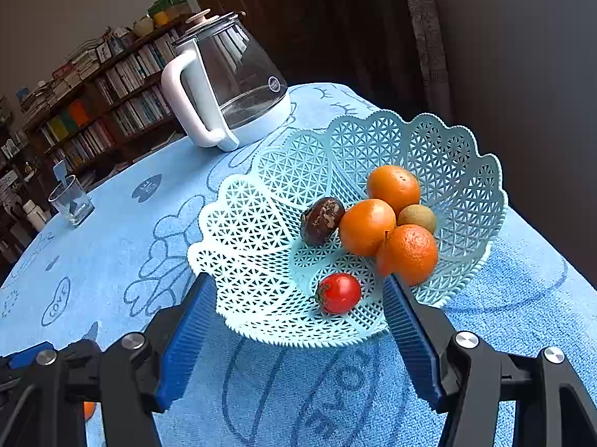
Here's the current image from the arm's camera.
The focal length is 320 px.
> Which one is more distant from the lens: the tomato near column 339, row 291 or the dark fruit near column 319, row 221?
The dark fruit
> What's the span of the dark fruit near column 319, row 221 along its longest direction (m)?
0.039 meters
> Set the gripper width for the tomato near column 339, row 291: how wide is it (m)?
0.027 meters
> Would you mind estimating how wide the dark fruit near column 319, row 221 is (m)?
0.024 meters
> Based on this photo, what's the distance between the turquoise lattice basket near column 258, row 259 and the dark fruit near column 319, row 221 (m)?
0.058 meters
